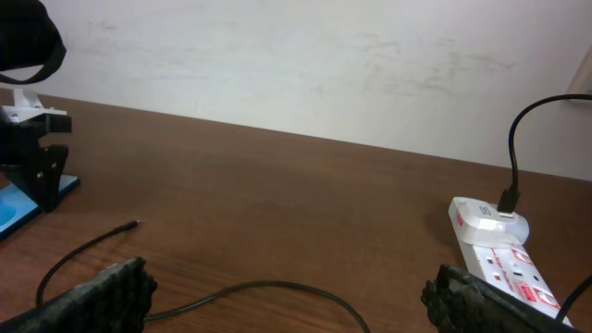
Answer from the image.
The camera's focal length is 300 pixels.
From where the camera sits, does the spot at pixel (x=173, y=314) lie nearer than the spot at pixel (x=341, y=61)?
yes
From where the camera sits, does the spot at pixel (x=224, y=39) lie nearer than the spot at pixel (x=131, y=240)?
no
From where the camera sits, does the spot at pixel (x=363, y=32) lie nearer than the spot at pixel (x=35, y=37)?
no
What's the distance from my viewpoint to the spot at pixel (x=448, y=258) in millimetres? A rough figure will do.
349 millimeters
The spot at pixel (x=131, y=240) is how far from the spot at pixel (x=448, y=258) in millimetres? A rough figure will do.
363 millimeters
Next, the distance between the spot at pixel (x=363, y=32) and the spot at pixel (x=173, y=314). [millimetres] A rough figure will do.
507 millimeters
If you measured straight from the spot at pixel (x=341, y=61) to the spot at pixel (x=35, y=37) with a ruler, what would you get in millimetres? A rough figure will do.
441 millimeters
